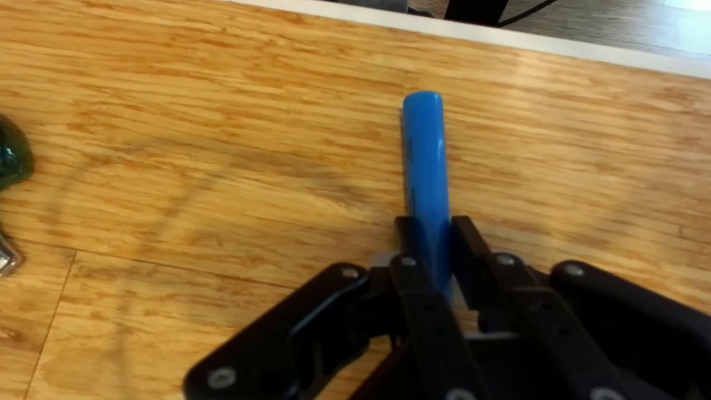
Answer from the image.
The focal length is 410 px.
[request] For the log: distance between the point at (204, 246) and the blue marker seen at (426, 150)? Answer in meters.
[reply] Approx. 0.105 m
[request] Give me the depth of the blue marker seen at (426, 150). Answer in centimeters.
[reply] Approx. 17.1 cm
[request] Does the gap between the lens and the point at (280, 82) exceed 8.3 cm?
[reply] Yes
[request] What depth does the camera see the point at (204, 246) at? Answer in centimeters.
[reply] Approx. 17.9 cm
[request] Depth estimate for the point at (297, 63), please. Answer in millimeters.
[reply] Approx. 200 mm
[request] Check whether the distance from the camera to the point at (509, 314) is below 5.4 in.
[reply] Yes
